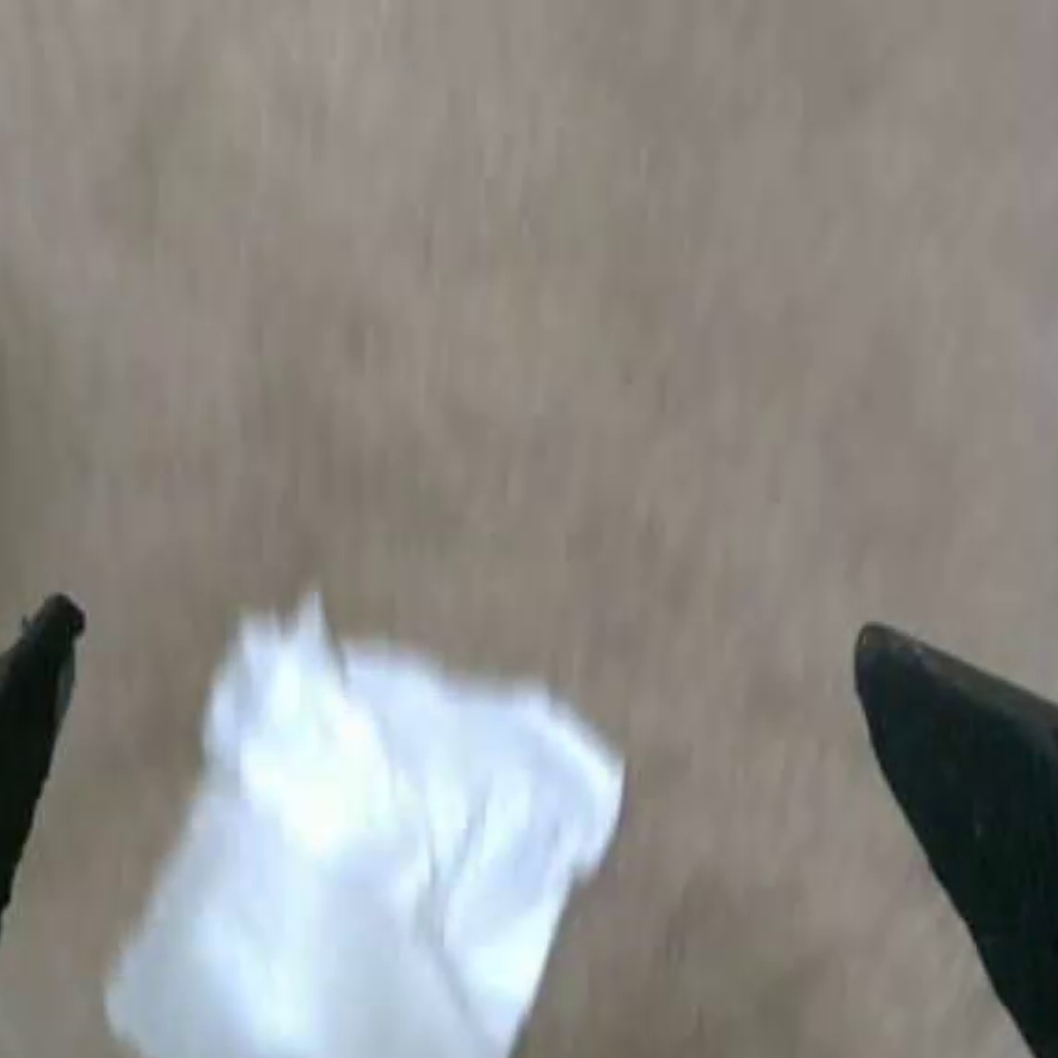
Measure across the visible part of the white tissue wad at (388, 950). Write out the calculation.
Physical span: about 9.9 cm
Edge pixels: (162, 873), (531, 1000)
Span in the image = sqrt((531 - 162)^2 + (1000 - 873)^2) = 390 px
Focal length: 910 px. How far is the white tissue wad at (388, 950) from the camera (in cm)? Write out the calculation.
Depth = focal length * physical span / span in the image = 910 * 9.9 / 390 = 23.1 cm
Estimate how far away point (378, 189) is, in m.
0.336
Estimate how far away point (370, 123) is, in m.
0.347
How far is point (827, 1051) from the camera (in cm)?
24.2
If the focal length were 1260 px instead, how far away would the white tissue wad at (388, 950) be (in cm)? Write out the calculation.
Depth = focal length * physical span / span in the image = 1260 * 9.9 / 390 = 32.0 cm
